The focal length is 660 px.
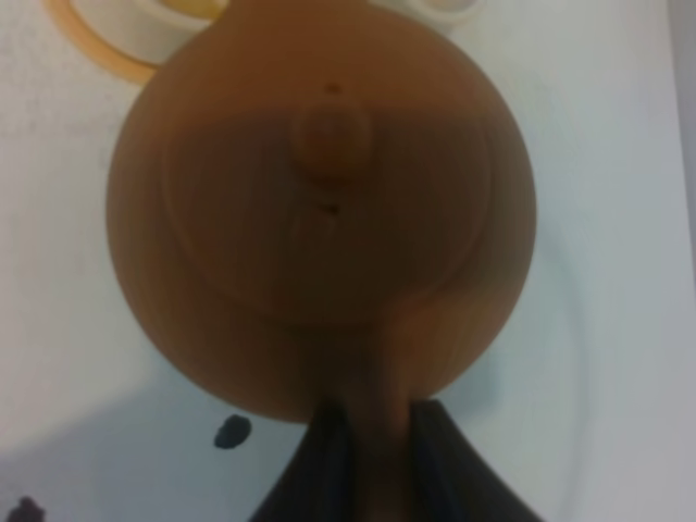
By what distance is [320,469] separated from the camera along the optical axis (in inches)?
3.62

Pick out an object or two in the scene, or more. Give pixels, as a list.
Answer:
- brown teapot [325, 206]

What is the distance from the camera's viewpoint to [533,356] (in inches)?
11.39

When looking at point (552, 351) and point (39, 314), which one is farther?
point (552, 351)

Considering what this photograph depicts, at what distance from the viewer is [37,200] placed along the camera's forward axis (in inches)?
6.91

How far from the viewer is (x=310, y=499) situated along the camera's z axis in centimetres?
8.5

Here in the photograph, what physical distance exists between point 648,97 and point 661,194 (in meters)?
0.046

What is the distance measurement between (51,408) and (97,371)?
0.047ft

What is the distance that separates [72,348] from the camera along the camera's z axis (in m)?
0.180

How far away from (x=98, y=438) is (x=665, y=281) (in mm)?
268

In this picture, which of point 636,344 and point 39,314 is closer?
point 39,314

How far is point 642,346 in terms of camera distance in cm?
32.1

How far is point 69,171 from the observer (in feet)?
0.584

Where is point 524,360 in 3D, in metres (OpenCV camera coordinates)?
(0.075, 0.042, 0.287)

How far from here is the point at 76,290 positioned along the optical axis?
18.1 cm

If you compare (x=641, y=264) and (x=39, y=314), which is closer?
(x=39, y=314)

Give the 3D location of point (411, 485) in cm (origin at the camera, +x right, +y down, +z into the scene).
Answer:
(1.0, 3.6, 10.7)

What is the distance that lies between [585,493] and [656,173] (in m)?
0.154
